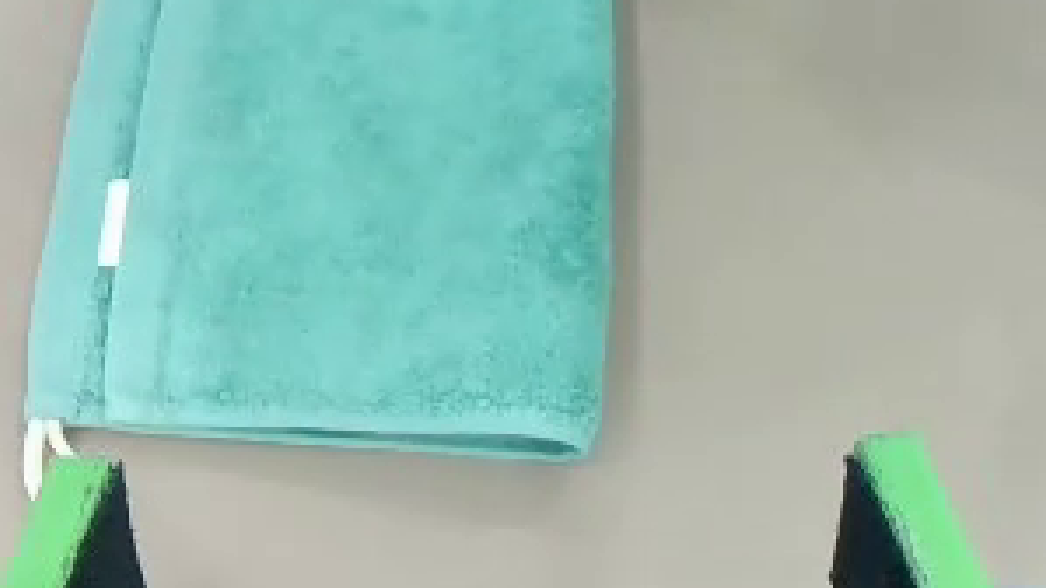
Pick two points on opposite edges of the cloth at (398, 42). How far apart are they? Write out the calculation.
Real size ≈ 18.5 cm
Opposite edges: (93, 23), (610, 56)
Apparent size = √((610 − 93)² + (56 − 23)²) = 518 px
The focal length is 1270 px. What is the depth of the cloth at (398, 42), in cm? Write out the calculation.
Distance from the camera = focal length × real size / apparent size = 1270 × 18.5 / 518 = 45.4 cm
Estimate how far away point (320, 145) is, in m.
0.424
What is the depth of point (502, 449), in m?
0.379
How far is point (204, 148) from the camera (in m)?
0.421
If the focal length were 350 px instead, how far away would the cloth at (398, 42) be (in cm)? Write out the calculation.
Distance from the camera = focal length × real size / apparent size = 350 × 18.5 / 518 = 12.5 cm
